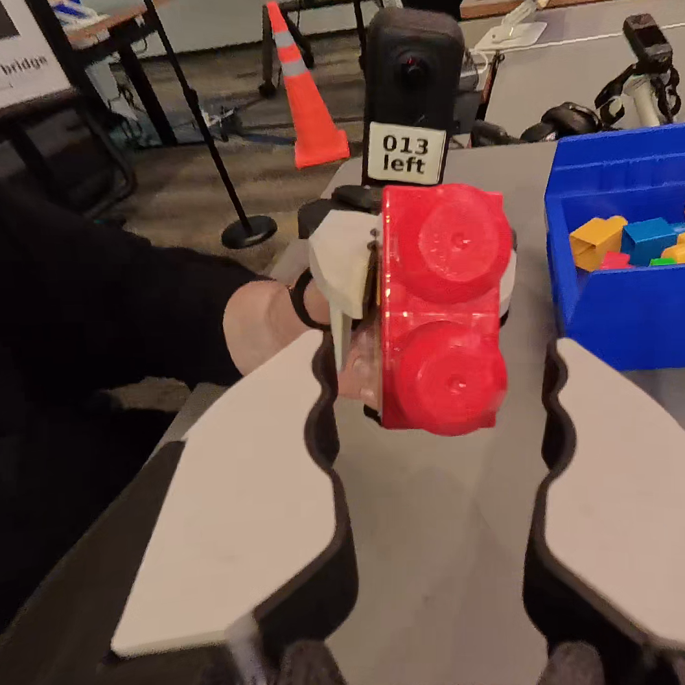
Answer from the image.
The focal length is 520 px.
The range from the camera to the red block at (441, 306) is 13 cm.
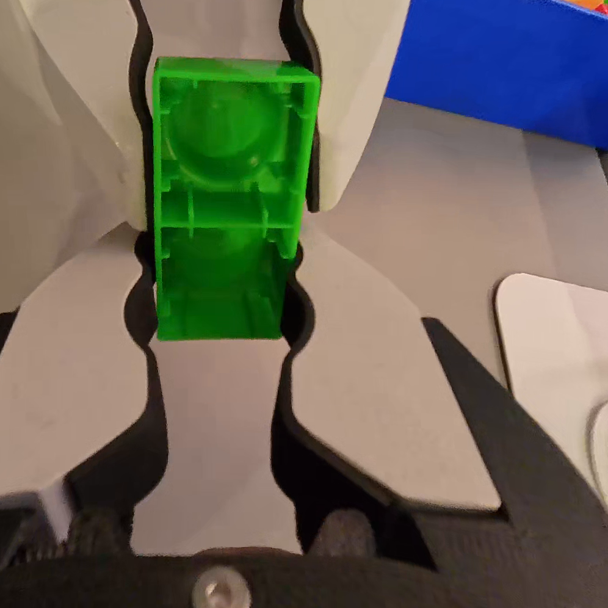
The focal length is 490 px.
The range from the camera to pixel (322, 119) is 10 cm.
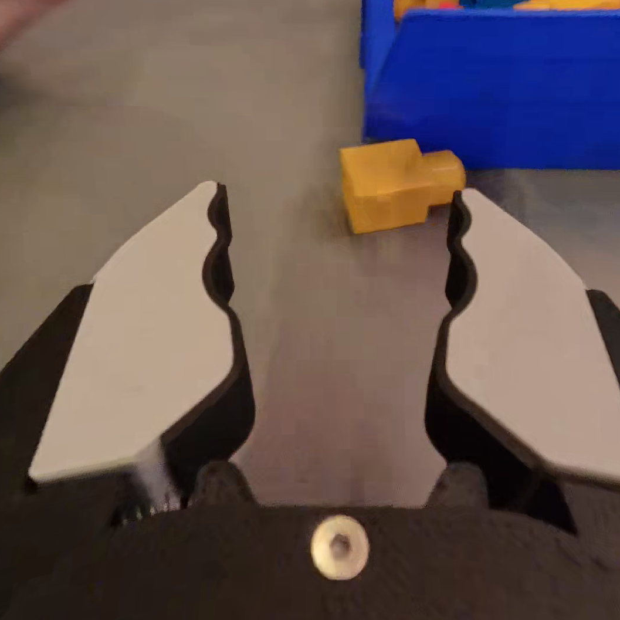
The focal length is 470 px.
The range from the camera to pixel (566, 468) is 7 cm.
